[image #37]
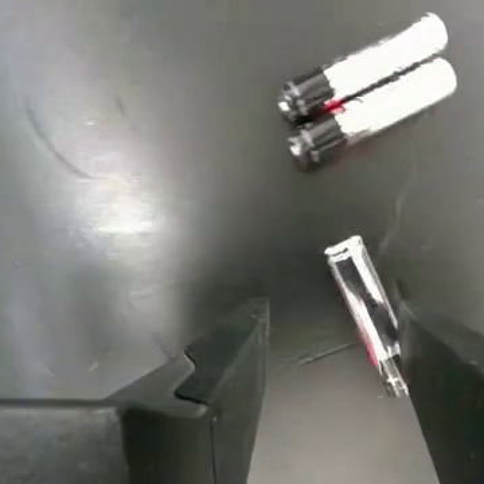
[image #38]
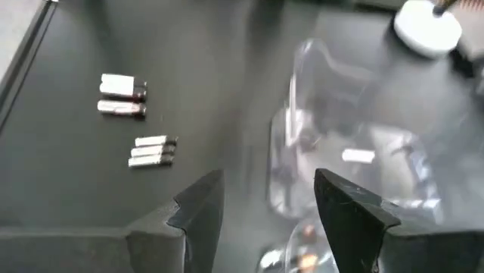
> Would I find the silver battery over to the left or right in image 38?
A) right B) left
B
